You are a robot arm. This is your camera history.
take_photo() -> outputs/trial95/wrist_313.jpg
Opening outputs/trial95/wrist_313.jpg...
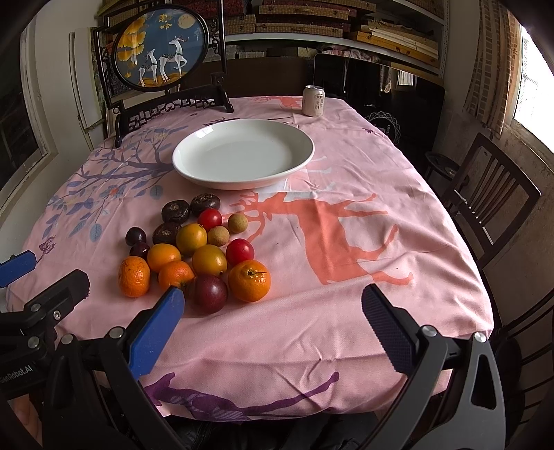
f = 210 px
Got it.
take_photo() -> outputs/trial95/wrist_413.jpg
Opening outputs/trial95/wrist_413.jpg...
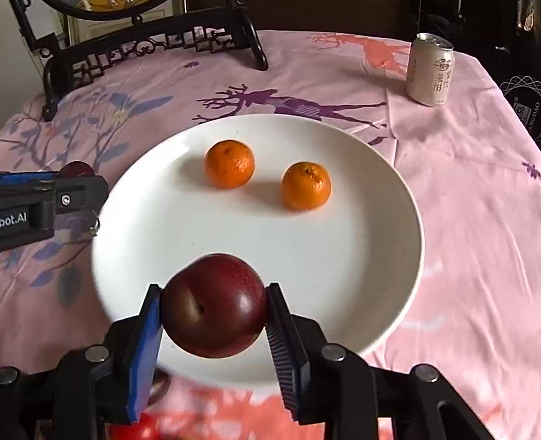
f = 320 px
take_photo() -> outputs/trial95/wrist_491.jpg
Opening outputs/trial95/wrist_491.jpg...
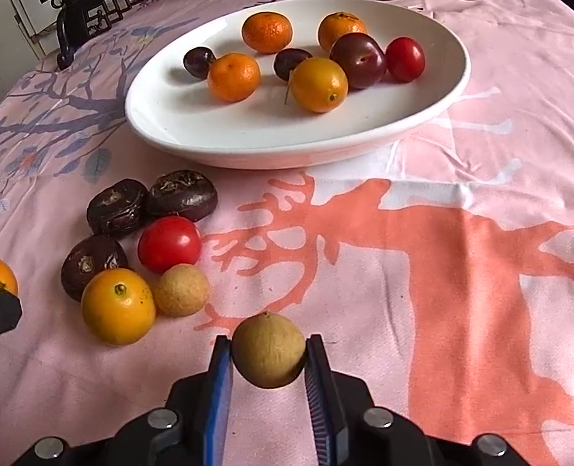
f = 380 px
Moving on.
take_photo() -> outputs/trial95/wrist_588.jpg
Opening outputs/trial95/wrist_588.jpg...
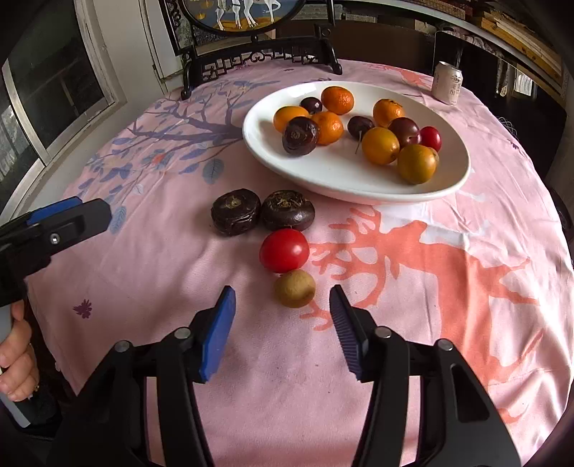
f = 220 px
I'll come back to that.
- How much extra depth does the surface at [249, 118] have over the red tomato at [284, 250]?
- Looks like 0.083 metres.
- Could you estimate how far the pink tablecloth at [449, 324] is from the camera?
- I'd estimate 0.113 metres.
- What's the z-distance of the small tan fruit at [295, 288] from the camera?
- Approximately 0.126 metres.
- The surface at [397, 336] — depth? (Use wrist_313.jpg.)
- The surface at [397, 336] sits about 0.066 metres away.
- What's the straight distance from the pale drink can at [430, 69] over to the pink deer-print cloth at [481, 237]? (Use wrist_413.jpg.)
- 0.229 metres
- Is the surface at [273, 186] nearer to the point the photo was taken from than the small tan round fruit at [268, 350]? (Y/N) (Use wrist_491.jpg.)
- N.
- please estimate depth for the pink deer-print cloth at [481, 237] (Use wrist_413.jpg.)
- About 0.250 metres.
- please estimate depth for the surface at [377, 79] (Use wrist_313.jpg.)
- Its depth is about 1.949 metres.
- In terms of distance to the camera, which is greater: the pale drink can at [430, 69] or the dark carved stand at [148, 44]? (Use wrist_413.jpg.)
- The more distant is the dark carved stand.
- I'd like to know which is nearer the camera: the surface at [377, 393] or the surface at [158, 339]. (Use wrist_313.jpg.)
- Should be the surface at [158, 339].
